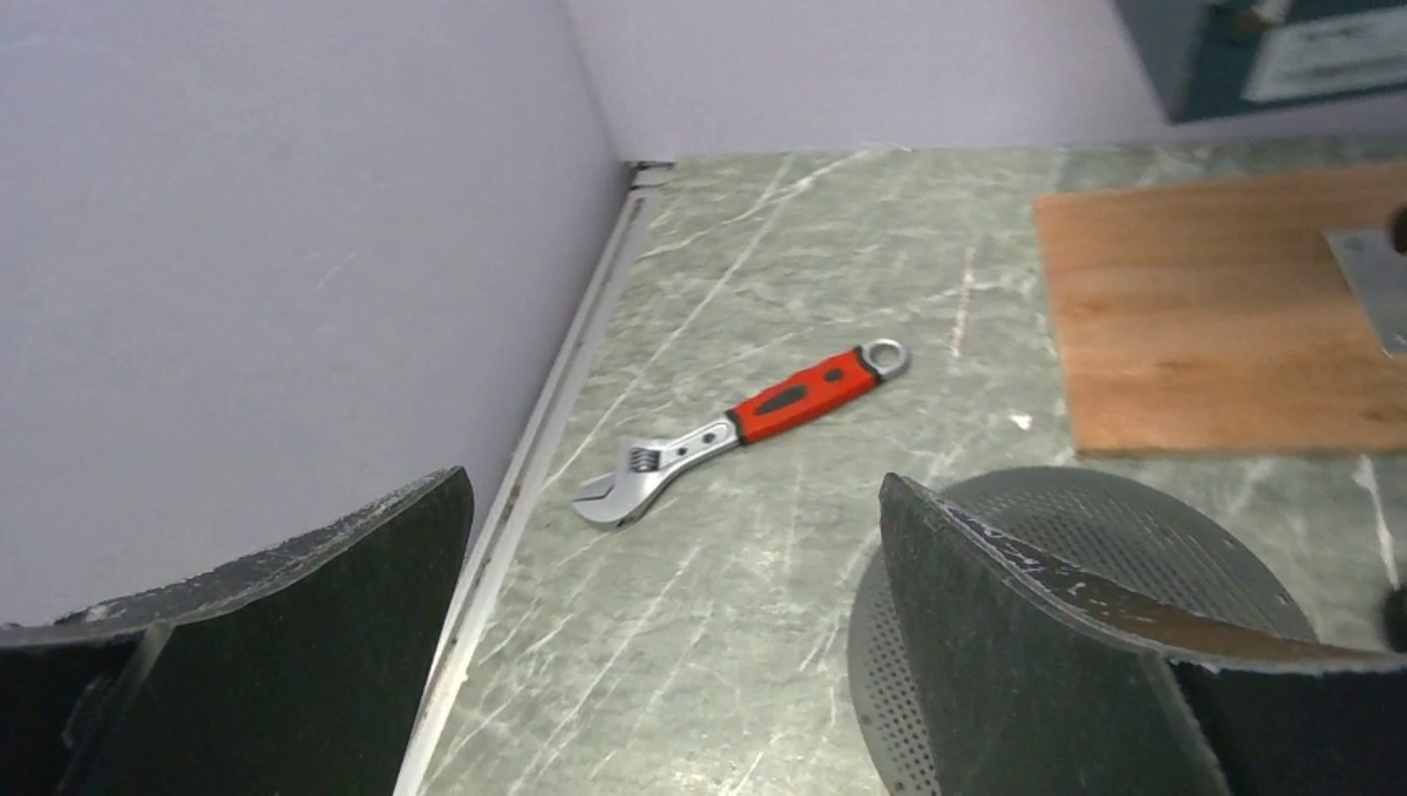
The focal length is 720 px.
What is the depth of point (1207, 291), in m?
0.467
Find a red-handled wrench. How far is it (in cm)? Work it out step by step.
Location: (613, 498)
Edge pixels: (577, 508), (883, 340)
Size in the image = √((883 - 577)² + (508 - 340)²) = 349 px
Physical size ≈ 24.7 cm
Depth = focal length × physical size / size in the image = 720 × 24.7 / 349 = 51.0 cm
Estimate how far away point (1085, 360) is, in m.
0.463
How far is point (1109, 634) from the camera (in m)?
0.069
